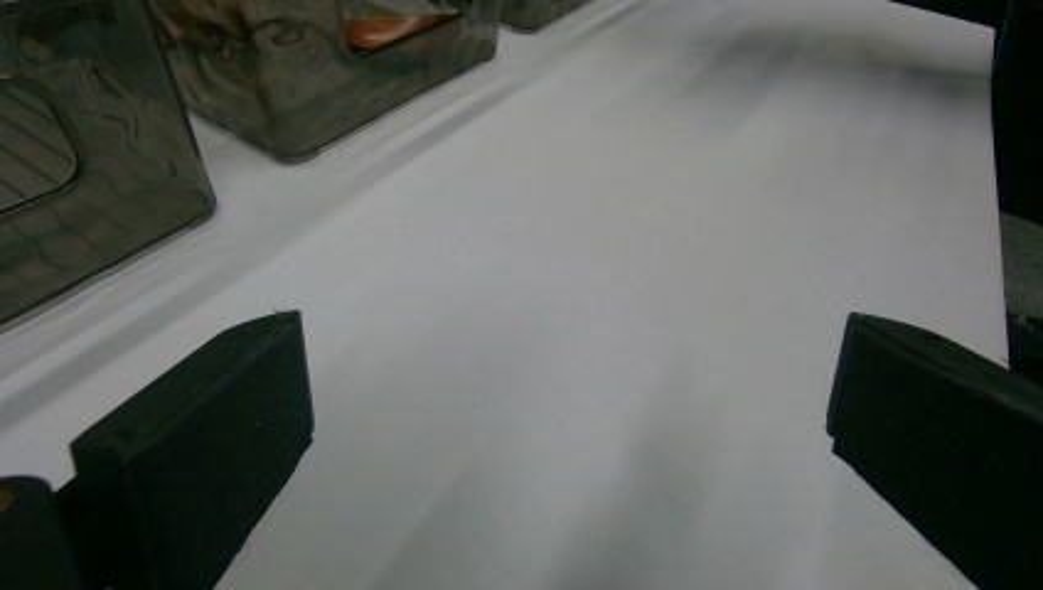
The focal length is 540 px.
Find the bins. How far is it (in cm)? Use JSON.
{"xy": [333, 62], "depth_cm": 20.4}
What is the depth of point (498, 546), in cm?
12.6
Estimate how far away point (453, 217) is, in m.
0.204
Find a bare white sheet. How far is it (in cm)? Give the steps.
Position in the image: (591, 308)
Edge pixels: (72, 294), (999, 294)
Apparent size = 999 - 72 = 927 px
Physical size ≈ 32.7 cm
Distance = focal length * physical size / apparent size = 540 * 32.7 / 927 = 19.0 cm
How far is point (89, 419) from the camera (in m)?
0.135
